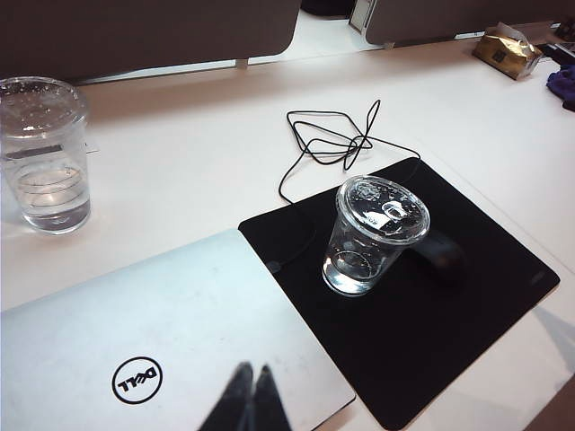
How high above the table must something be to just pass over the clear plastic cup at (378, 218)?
About 128mm.
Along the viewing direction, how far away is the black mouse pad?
About 444mm.
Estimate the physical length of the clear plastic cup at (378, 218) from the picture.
About 131mm.
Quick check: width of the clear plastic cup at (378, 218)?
About 85mm.
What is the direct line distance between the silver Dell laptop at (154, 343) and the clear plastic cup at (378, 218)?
About 239mm.
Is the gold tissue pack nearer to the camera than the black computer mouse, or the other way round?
The black computer mouse.
